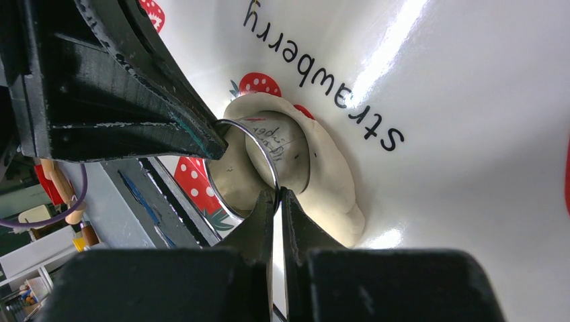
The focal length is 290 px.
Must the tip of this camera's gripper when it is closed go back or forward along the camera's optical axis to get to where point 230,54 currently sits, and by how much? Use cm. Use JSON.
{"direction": "forward", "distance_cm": 2.8}

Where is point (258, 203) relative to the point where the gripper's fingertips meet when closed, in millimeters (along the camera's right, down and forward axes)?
(-9, 0, -30)

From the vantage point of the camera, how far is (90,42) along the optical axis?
0.324 feet

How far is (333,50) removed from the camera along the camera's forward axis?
0.433ft

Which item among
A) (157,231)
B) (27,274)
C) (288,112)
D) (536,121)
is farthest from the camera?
(27,274)

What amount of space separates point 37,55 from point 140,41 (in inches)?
1.31

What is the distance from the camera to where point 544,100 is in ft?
0.295

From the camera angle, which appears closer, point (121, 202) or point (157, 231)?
point (157, 231)

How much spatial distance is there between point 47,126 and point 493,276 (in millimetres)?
188

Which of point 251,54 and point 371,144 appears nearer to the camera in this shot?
point 371,144

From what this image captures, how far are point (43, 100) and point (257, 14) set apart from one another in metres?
0.105

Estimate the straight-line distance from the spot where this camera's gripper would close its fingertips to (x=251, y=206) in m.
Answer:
0.033

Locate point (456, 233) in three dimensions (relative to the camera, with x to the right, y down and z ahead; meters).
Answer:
(0.074, 0.031, 0.123)

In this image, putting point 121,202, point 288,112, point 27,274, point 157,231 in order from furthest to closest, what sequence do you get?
point 27,274 > point 121,202 > point 157,231 > point 288,112

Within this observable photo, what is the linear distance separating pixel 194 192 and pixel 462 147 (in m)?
0.204

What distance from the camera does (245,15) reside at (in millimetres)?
159

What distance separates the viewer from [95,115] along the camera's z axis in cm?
12.3

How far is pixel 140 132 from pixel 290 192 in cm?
7.8

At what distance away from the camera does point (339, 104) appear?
0.460 feet

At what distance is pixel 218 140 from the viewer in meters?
0.154

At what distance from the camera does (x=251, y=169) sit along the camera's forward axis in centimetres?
18.2

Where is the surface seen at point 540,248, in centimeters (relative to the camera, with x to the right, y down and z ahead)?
(9.3, 3.1, 10.4)

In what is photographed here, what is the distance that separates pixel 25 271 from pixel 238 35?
3883 millimetres

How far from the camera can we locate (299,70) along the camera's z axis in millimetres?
148

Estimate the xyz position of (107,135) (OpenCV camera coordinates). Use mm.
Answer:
(-83, -13, 137)

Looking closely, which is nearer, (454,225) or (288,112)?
(454,225)

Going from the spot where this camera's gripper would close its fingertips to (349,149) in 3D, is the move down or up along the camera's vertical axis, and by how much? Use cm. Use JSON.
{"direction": "up", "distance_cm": 2.4}
